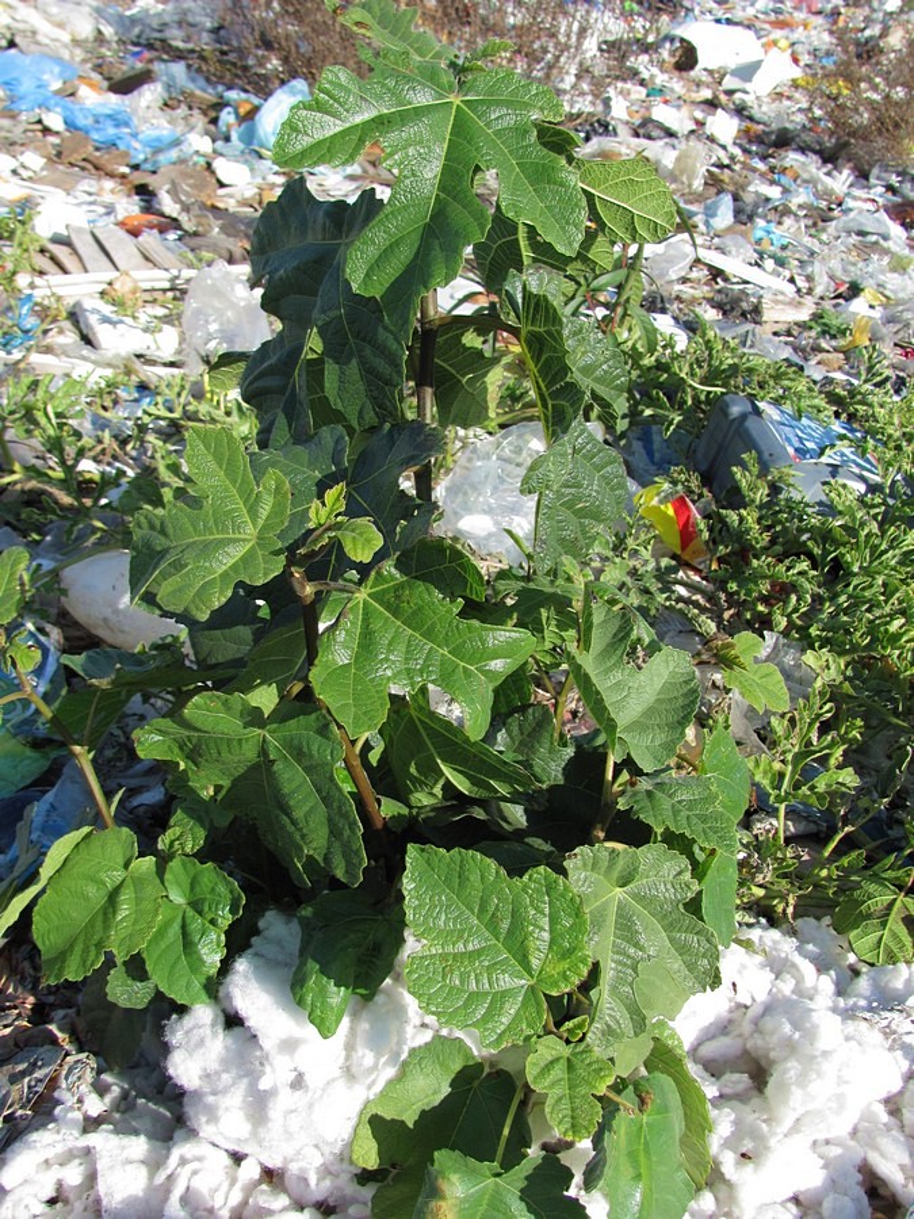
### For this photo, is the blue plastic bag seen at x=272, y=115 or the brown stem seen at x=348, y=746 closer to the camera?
Depth-wise, of the blue plastic bag seen at x=272, y=115 and the brown stem seen at x=348, y=746, the nearer is the brown stem.

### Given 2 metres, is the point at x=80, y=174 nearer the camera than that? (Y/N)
N

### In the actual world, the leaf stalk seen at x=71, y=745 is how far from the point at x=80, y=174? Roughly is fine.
The leaf stalk seen at x=71, y=745 and the point at x=80, y=174 are 2.5 metres apart.

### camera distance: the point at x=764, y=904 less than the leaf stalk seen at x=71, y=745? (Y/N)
N

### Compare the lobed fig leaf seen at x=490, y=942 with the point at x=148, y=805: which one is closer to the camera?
Of the two, the lobed fig leaf seen at x=490, y=942 and the point at x=148, y=805, the one nearest the camera is the lobed fig leaf seen at x=490, y=942.

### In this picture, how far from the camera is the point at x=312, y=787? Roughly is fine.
The point at x=312, y=787 sits 1.3 metres from the camera.

